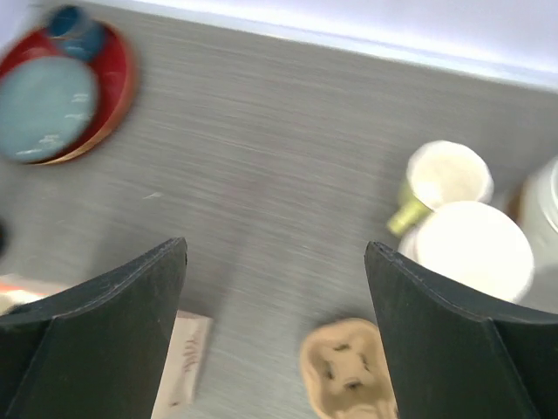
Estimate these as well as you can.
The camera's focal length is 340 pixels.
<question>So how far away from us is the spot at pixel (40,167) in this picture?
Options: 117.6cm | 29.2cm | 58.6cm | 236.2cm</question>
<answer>58.6cm</answer>
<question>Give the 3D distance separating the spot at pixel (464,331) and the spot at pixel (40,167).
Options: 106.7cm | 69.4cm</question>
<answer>69.4cm</answer>
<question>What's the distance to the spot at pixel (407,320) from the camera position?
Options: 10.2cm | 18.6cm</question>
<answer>10.2cm</answer>
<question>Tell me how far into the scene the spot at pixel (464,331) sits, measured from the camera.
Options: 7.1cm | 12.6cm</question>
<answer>7.1cm</answer>
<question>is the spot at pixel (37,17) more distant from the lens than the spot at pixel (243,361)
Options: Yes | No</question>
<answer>Yes</answer>
